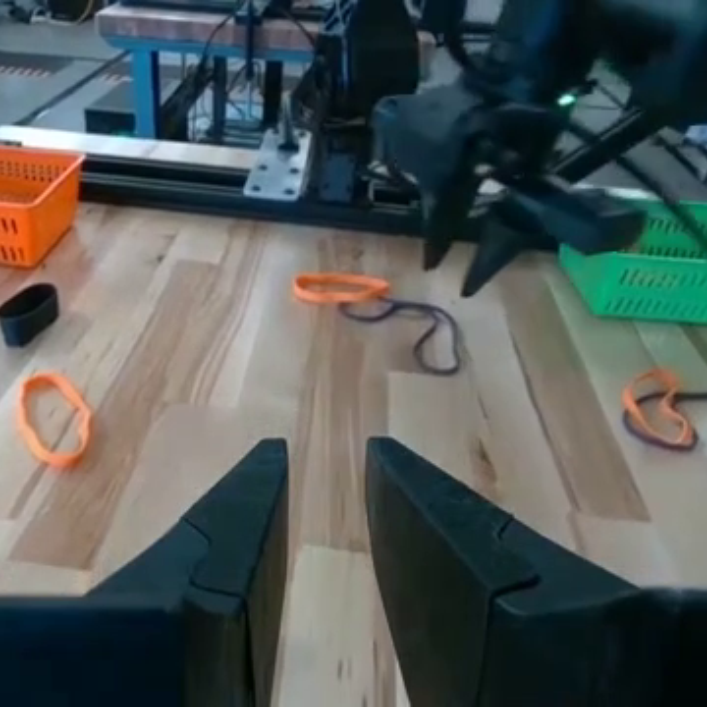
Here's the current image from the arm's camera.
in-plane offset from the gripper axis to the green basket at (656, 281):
10 in right, 2 in down
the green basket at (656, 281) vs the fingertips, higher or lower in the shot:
higher
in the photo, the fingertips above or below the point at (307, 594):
above
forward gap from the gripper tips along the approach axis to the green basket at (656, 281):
14 in
